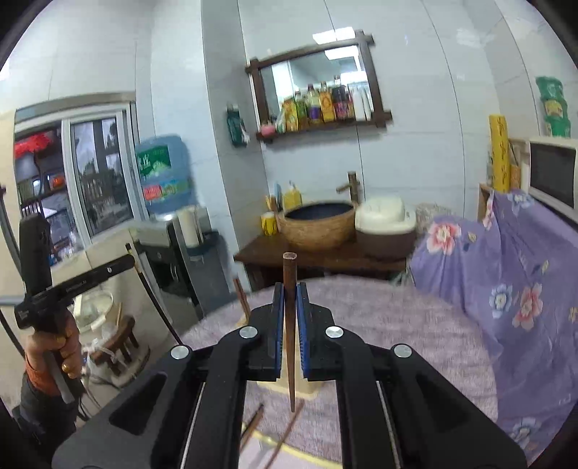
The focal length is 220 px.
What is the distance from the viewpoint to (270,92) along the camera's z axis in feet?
3.75

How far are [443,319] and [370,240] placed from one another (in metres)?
0.39

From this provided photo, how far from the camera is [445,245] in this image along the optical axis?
25.00 inches

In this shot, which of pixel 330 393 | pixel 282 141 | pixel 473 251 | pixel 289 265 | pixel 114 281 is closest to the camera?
pixel 289 265

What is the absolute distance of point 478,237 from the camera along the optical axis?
596mm

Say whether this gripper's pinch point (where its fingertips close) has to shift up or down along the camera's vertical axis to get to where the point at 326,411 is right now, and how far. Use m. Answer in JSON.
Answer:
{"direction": "down", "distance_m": 0.283}

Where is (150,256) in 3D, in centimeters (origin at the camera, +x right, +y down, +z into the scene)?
(-75.5, 12.7, 103.2)

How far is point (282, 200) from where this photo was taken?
1.31 m

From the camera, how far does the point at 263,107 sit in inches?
45.81

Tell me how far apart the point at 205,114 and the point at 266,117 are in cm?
40.2

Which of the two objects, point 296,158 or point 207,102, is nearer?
point 207,102

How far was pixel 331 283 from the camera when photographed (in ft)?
2.29

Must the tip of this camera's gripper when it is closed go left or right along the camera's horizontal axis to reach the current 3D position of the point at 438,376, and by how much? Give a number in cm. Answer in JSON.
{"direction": "right", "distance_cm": 4.7}

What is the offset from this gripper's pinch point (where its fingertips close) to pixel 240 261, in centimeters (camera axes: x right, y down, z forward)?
(-24.0, 10.0, 92.6)

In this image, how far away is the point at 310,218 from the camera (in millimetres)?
1157

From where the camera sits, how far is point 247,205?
46.60 inches

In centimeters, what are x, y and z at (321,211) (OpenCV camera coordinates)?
(16.9, -11.5, 116.3)

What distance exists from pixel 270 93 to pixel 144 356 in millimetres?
1470

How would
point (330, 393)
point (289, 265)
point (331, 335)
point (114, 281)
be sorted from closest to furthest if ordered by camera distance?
1. point (331, 335)
2. point (289, 265)
3. point (330, 393)
4. point (114, 281)

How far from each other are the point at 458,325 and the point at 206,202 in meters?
1.16

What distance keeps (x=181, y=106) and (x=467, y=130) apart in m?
1.51

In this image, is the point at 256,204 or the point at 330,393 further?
the point at 256,204

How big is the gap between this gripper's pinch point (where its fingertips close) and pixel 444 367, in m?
0.42

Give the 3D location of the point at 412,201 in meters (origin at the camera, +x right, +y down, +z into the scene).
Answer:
(0.660, -0.171, 1.059)

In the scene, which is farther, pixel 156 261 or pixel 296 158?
pixel 296 158

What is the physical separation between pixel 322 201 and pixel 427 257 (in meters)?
0.72

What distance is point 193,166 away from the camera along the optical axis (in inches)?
41.24
